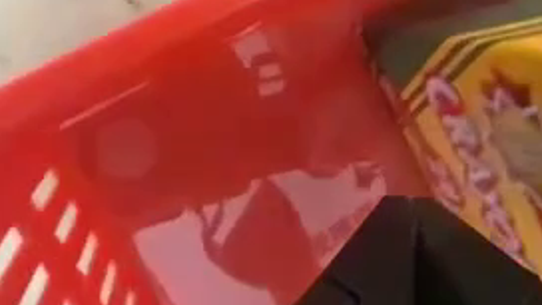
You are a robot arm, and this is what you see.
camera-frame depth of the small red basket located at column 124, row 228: 13.6 centimetres
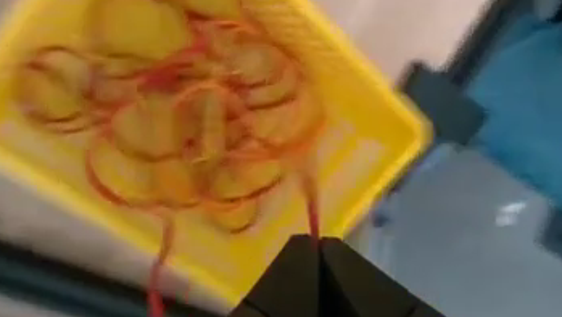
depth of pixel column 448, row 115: 28.3 centimetres
